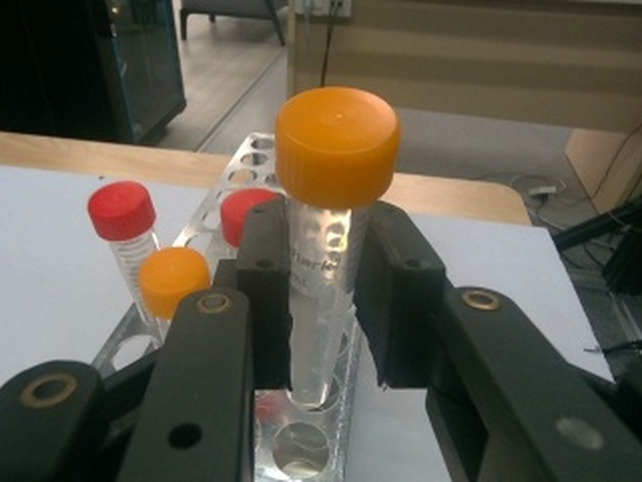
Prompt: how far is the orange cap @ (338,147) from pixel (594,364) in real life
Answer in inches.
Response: A straight line from pixel (594,364) to the orange cap @ (338,147) would be 11.0 in long.

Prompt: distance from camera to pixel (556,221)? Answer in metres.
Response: From the viewpoint of this photo, pixel (556,221) is 1.646 m away.

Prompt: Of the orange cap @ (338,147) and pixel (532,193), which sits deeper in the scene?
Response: Of the orange cap @ (338,147) and pixel (532,193), the camera is farther from pixel (532,193).

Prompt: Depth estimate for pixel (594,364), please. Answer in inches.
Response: From where the picture was taken, pixel (594,364) is about 10.7 in away.

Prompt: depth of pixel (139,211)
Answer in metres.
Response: From where the picture was taken, pixel (139,211) is about 0.142 m away.

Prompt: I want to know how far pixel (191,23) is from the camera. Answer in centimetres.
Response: In this image, the depth of pixel (191,23) is roughly 366.4 cm.

